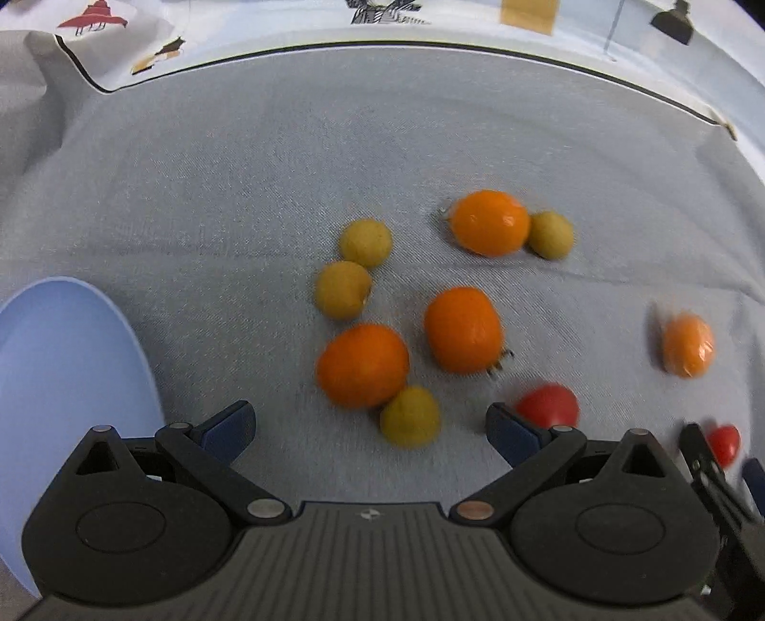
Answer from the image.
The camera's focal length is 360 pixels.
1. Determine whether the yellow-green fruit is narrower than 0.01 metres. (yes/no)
No
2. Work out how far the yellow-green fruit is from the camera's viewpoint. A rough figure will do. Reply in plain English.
0.14 metres, roughly.
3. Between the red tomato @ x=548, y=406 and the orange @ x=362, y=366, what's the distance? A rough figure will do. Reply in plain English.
Just about 0.08 metres.
